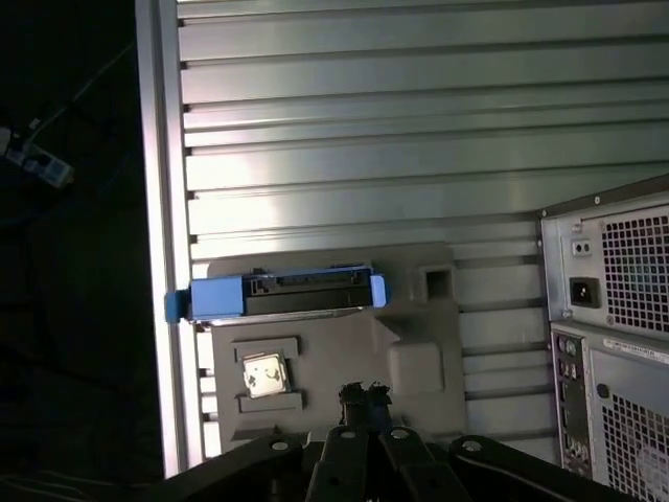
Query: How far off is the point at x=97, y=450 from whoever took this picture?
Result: 1142 millimetres
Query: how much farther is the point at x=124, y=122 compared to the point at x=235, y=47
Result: 794 millimetres
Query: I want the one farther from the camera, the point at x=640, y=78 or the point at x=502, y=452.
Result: The point at x=640, y=78
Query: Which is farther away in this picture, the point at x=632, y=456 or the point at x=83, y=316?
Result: The point at x=83, y=316
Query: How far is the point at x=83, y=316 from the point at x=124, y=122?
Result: 557 millimetres
